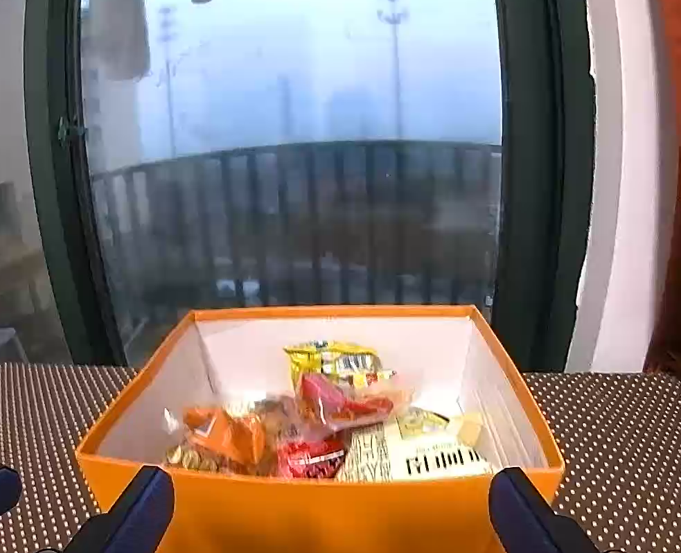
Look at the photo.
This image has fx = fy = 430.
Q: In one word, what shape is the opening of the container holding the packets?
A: Rectangular
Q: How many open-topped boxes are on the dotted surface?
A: There is one open-topped box on the dotted surface.
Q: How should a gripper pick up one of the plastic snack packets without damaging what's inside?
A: Pinch it gently by its edge.
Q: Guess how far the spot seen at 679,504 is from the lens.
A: 10.1 in
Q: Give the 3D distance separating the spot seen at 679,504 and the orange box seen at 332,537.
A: 13.0 in
